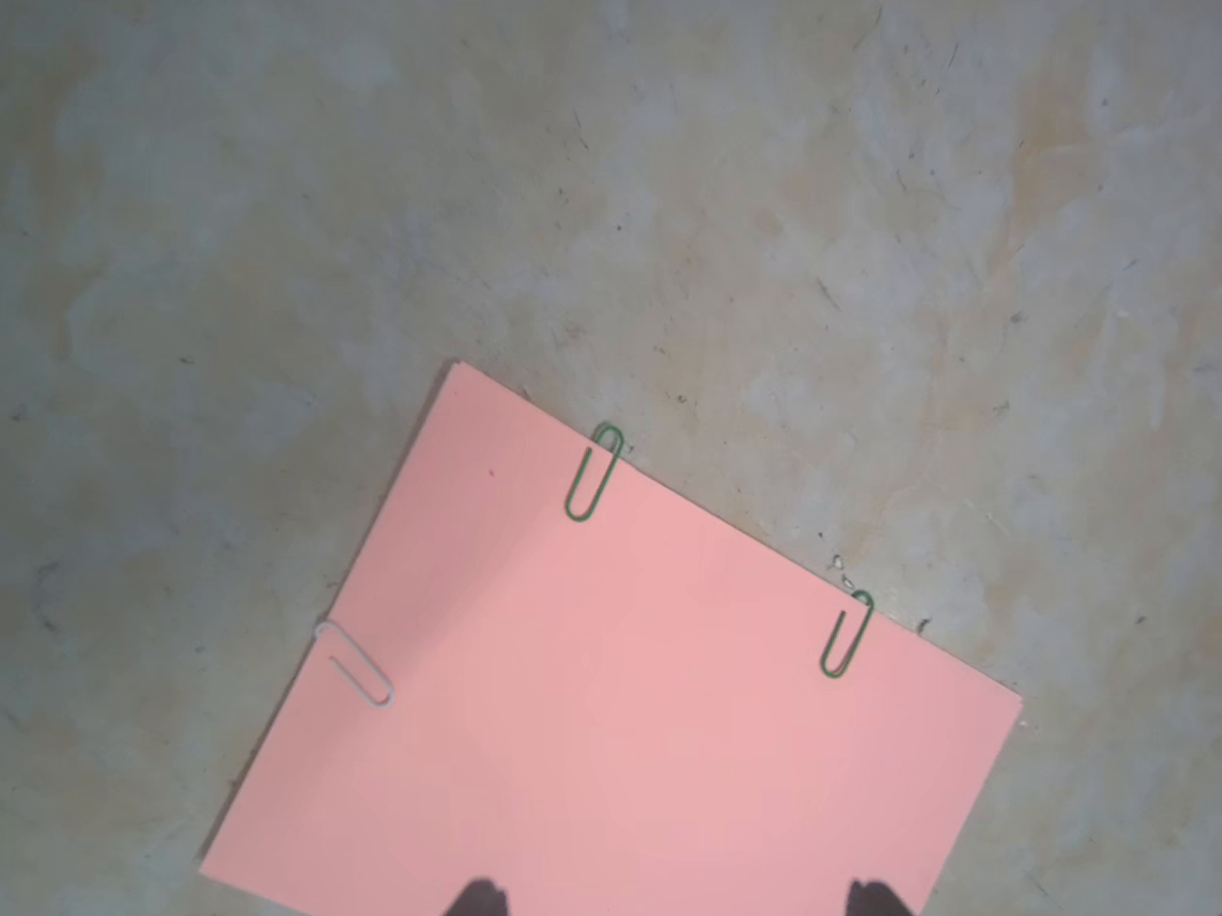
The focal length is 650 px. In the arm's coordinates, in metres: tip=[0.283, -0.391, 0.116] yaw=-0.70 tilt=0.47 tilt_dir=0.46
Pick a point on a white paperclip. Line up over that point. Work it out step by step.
White paperclip: at (359, 666)
Where the gripper would land: (594, 708)
Offset right in the image ≈ -0.063 m
Offset up in the image ≈ 0.015 m
Image right, in the arm's axes = (cos(yaw), sin(yaw)) = (cos(-0.70), sin(-0.70)) = (0.765, -0.644)
Image up, in the arm's axes = (-sin(yaw), cos(yaw)) = (0.644, 0.765)
Move = offset right × image right + offset up × image up = -0.063 × (0.765, -0.644) + 0.015 × (0.644, 0.765) = (-0.039, 0.052) m
Goal = tip + move = (0.283, -0.391) + (-0.039, 0.052) = (0.244, -0.339) m
Distance to move = √((-0.039)² + 0.052²) = 0.065 m
Lined up already (within 0.02 m)? 0.065 ≥ 0.02, so no
